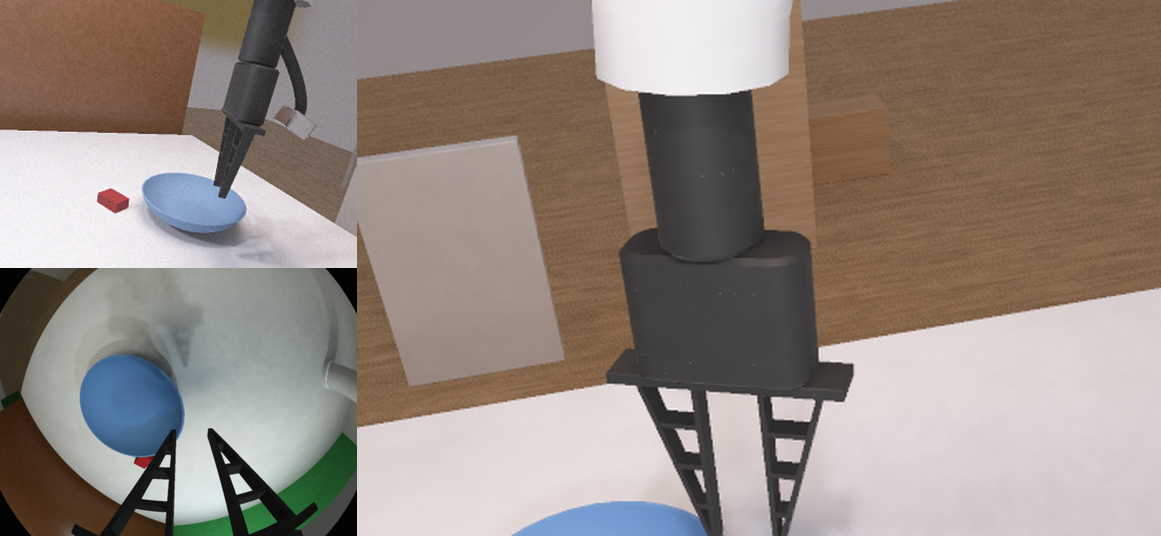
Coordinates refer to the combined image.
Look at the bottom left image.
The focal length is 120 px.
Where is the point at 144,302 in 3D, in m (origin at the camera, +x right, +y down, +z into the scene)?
(-0.050, -0.145, 0.135)

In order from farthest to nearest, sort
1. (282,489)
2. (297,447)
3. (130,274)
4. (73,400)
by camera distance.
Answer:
(282,489)
(297,447)
(73,400)
(130,274)

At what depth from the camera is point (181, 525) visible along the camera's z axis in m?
0.587

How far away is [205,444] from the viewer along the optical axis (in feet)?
0.772

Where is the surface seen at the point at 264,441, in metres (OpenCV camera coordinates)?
(0.212, 0.098, 0.242)

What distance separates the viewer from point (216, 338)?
15.8 cm

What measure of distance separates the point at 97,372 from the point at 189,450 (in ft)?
0.719

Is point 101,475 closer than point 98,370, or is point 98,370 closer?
point 98,370

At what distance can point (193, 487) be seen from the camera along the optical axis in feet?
1.016

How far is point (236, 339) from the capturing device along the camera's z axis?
6.20 inches

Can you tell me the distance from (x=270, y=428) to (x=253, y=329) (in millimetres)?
216

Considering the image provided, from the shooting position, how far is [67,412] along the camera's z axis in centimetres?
20.6

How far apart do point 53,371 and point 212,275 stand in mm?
355

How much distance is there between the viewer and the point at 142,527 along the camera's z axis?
46.4 centimetres

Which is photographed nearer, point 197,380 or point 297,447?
point 197,380

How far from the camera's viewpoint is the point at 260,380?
0.599 ft

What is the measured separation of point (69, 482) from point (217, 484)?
596 millimetres
